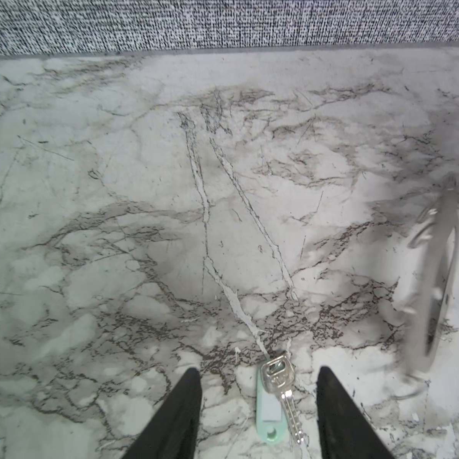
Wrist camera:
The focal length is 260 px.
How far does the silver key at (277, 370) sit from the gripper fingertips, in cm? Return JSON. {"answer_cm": 10.9}
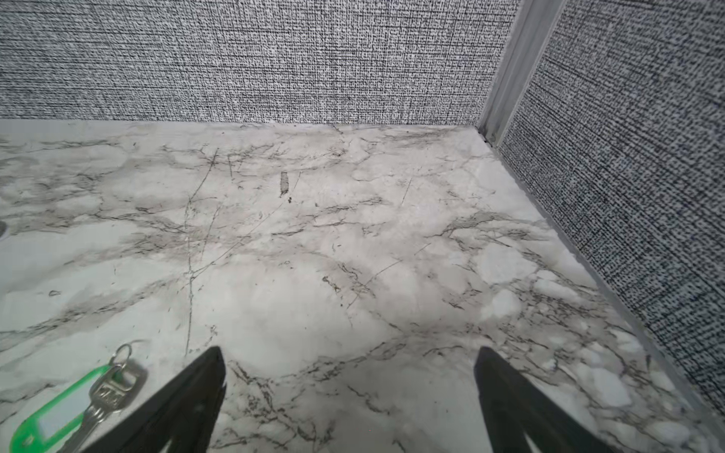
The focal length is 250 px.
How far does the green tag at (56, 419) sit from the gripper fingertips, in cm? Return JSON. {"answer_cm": 18.5}
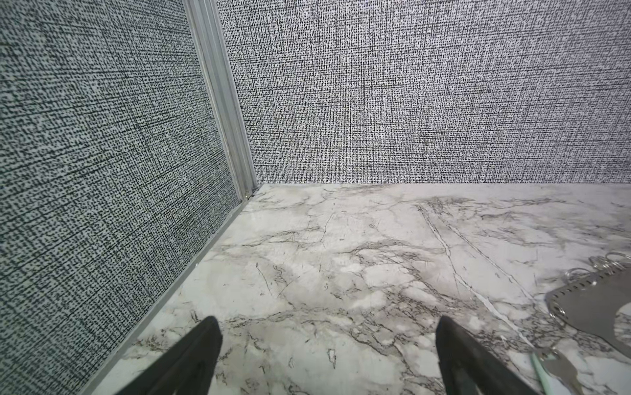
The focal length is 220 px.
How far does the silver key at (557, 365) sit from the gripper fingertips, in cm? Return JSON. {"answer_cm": 23.2}
